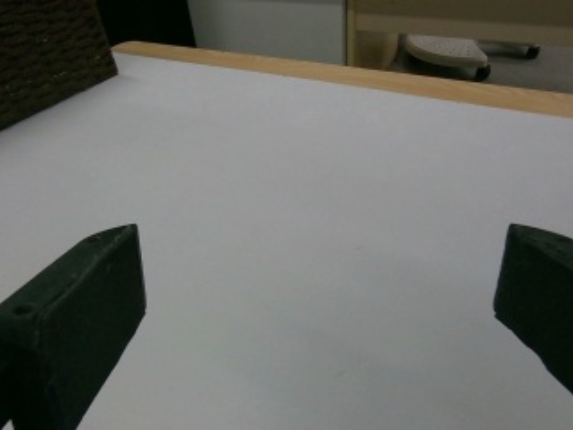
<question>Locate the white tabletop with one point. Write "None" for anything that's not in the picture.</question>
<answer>x=307, y=169</answer>
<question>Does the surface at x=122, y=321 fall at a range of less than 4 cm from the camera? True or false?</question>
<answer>False</answer>
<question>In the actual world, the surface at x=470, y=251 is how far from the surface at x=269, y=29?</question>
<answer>Estimated: 154.9 cm.</answer>
